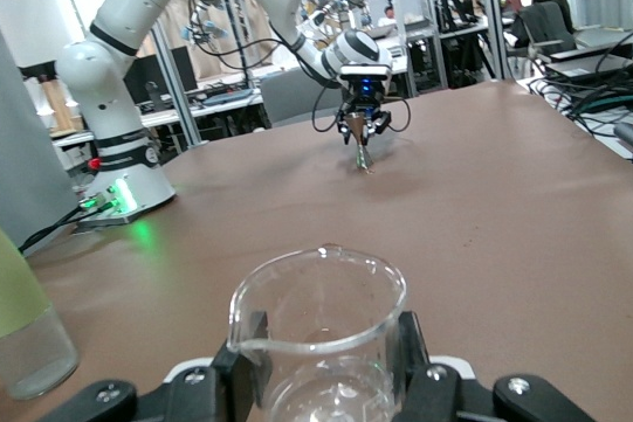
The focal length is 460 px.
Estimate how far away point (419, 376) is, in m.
0.12
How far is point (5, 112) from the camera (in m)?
1.64
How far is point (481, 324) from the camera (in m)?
0.46
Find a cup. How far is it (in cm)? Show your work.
Pixel: (327, 357)
Opposite edges: (227, 345), (399, 345)
Size in pixels = 399 - 227 = 172 px
True size ≈ 5.1 cm
Depth = focal length · true size / size in pixels = 460 · 5.1 / 172 = 13.6 cm
